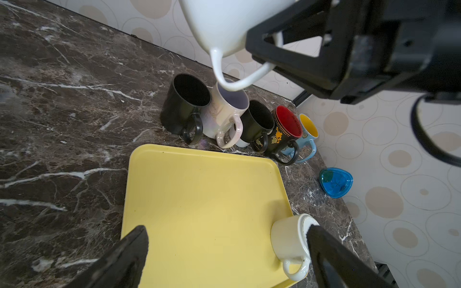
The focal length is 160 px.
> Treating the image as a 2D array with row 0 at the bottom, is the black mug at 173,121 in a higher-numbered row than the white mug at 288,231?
yes
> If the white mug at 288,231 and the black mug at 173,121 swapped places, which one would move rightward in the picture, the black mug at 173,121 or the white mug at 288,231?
the black mug
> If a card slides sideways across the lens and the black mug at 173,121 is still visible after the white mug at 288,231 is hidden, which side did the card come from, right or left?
right
